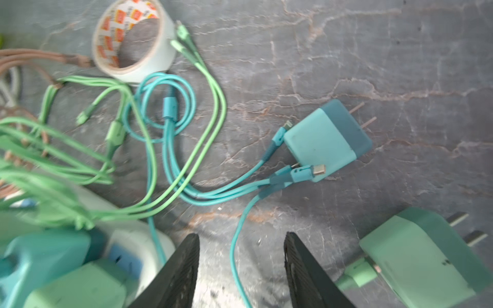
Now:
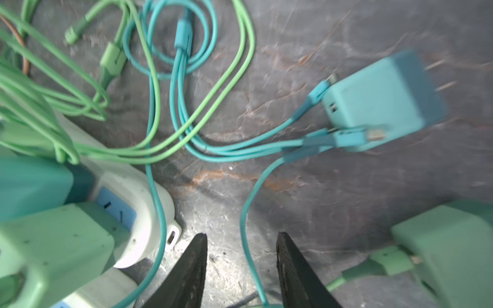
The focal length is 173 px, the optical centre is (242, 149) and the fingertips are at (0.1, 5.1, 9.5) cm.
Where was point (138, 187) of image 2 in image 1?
[143, 238]
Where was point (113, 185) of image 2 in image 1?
[122, 240]
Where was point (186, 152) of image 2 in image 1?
[181, 200]
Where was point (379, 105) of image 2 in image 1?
[320, 144]
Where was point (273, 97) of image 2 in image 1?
[246, 143]
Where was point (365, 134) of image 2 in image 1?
[312, 170]
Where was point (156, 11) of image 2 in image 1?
[147, 92]
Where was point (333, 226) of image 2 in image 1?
[312, 248]
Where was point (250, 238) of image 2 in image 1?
[243, 269]
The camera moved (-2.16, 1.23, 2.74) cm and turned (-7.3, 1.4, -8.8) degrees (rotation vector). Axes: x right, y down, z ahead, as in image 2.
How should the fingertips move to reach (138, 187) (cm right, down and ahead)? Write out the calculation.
Same point in image 1: (143, 238)
Lens distortion: small, but non-square pixels can throw off triangulation
Estimated depth ≈ 12.1 cm
Right of the camera ≈ -7.3 cm
Down from the camera ≈ 2.5 cm
From the fingertips = (right, down, depth) - fingertips = (-7.3, 2.5, 12.1) - (0.1, 5.1, 9.5) = (-7.4, -2.6, 2.6) cm
Is that point where the fingertips would close? no
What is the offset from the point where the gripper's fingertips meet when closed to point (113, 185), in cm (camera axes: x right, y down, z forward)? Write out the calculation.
Same point in image 1: (122, 240)
Lens distortion: small, but non-square pixels can throw off triangulation
Estimated depth ≈ 11.8 cm
Right of the camera ≈ -8.8 cm
Down from the camera ≈ 2.3 cm
From the fingertips = (right, down, depth) - fingertips = (-8.8, 2.3, 11.8) - (0.1, 5.1, 9.5) = (-8.9, -2.8, 2.3) cm
Is that point where the fingertips would close? no
